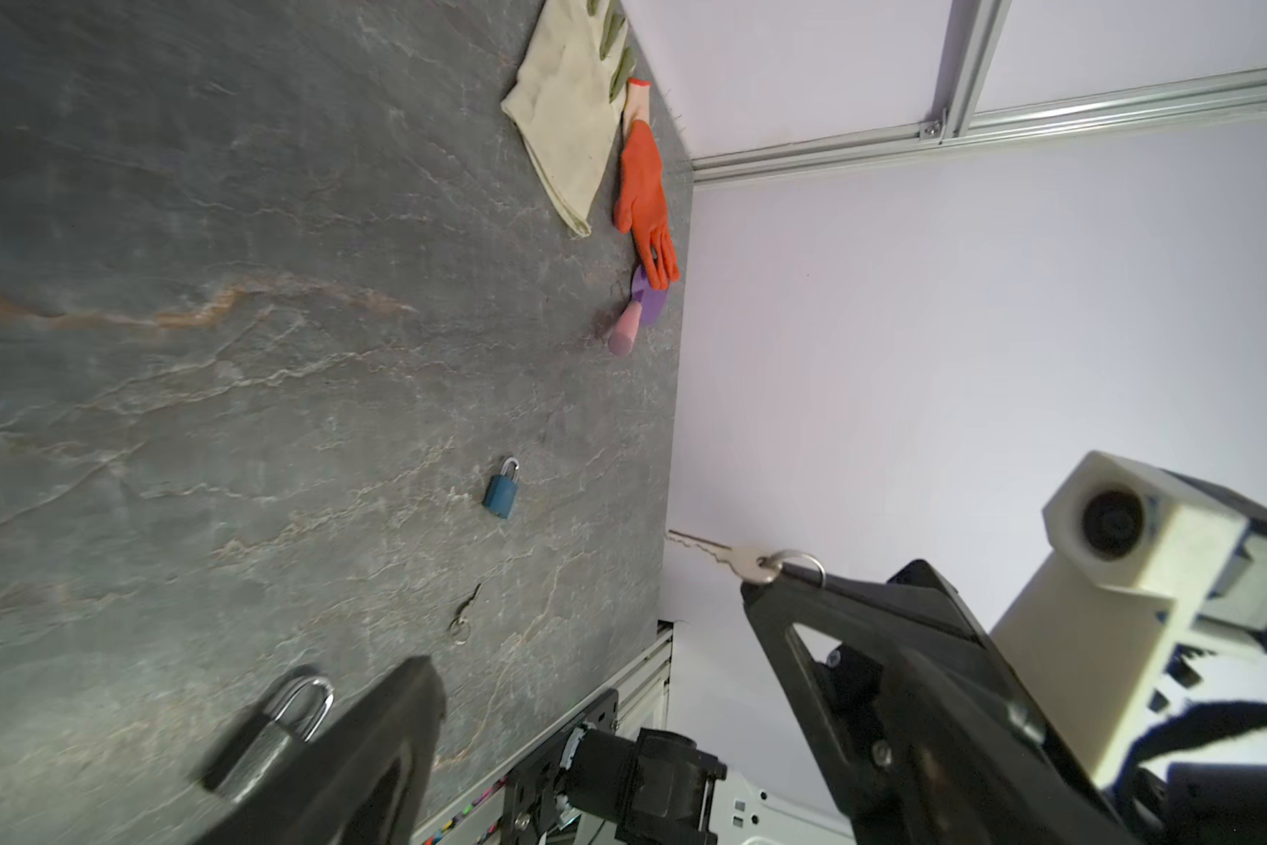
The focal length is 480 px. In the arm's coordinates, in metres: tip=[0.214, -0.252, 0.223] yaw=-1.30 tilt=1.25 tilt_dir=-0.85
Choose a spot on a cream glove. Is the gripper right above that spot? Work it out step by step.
Cream glove: at (564, 109)
Spot straight below the gripper: (67, 562)
Offset right in the image ≈ 0.289 m
Offset up in the image ≈ 0.282 m
Image right, in the arm's axes = (cos(yaw), sin(yaw)) = (cos(-1.30), sin(-1.30)) = (0.267, -0.964)
Image up, in the arm's axes = (-sin(yaw), cos(yaw)) = (0.964, 0.267)
Move = offset right × image right + offset up × image up = 0.289 × (0.267, -0.964) + 0.282 × (0.964, 0.267) = (0.349, -0.203) m
New position = tip + move = (0.214, -0.252) + (0.349, -0.203) = (0.563, -0.455) m
Length of the move = √(0.349² + (-0.203)²) = 0.404 m
Lined up (within 0.02 m)? 0.404 ≥ 0.02, so no
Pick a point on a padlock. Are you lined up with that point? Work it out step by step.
Padlock: at (263, 742)
Spot straight below the gripper: (67, 562)
Offset right in the image ≈ 0.053 m
Offset up in the image ≈ -0.093 m
Image right, in the arm's axes = (cos(yaw), sin(yaw)) = (cos(-1.30), sin(-1.30)) = (0.267, -0.964)
Image up, in the arm's axes = (-sin(yaw), cos(yaw)) = (0.964, 0.267)
Move = offset right × image right + offset up × image up = 0.053 × (0.267, -0.964) + (-0.093) × (0.964, 0.267) = (-0.076, -0.076) m
New position = tip + move = (0.214, -0.252) + (-0.076, -0.076) = (0.138, -0.328) m
Length of the move = √((-0.076)² + (-0.076)²) = 0.107 m
Lined up (within 0.02 m)? 0.107 ≥ 0.02, so no
